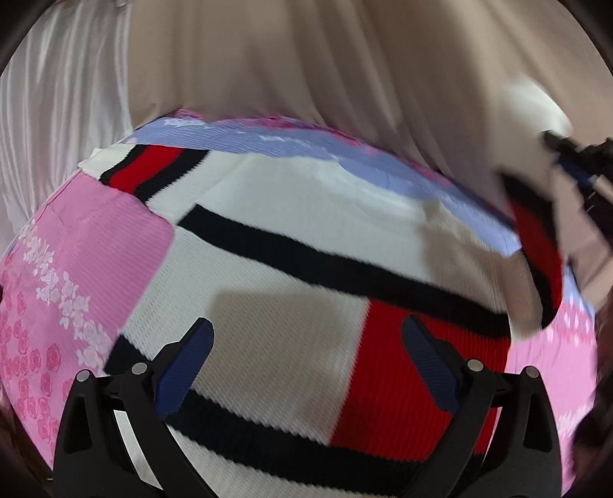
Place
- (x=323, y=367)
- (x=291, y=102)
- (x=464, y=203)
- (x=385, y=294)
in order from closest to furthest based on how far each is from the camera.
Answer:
(x=323, y=367), (x=385, y=294), (x=464, y=203), (x=291, y=102)

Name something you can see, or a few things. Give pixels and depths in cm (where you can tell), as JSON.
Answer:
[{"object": "knit sweater", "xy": [287, 238], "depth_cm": 27.0}, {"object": "bedsheet", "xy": [84, 245]}]

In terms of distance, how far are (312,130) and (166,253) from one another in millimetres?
403

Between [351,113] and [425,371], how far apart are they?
0.498 m

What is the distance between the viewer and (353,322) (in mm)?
221

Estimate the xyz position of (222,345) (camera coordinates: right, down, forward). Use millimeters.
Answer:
(-74, 85, 188)

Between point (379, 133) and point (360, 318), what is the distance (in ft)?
1.325

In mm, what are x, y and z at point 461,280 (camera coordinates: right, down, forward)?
(215, 42, 271)

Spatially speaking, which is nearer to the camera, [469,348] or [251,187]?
[469,348]

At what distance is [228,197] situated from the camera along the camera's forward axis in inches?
11.67

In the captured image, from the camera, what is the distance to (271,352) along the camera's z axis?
0.193 meters

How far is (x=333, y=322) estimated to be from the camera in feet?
0.717

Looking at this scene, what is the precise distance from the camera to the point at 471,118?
28.6 cm

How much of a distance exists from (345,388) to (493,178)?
1.550 feet

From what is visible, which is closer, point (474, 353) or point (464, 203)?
point (474, 353)

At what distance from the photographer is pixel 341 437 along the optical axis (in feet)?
0.499

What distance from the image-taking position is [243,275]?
234 mm

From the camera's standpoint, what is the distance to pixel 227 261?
240 mm
